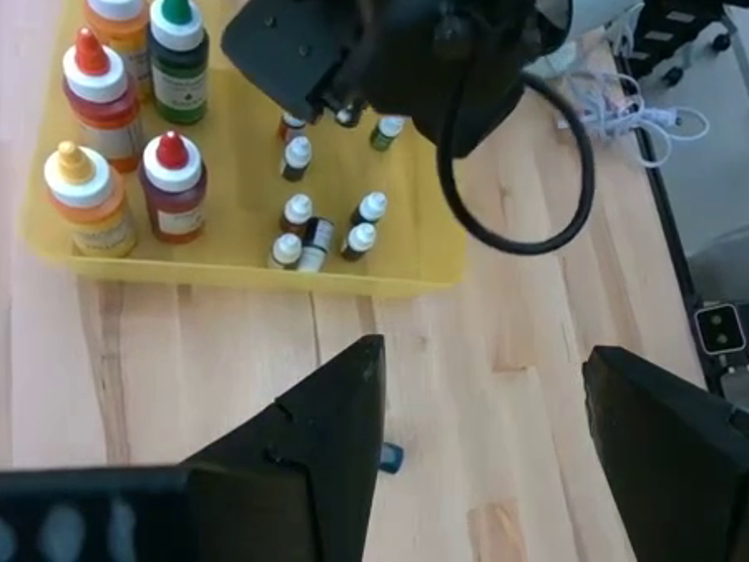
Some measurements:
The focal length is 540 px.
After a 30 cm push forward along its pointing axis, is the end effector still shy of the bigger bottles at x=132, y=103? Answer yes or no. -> No.
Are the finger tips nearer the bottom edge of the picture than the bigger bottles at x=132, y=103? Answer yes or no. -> Yes.
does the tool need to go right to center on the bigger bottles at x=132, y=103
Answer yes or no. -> No.
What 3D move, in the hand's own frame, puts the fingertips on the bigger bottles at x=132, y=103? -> 18.6 cm left / 4.0 cm up / 21.6 cm forward.
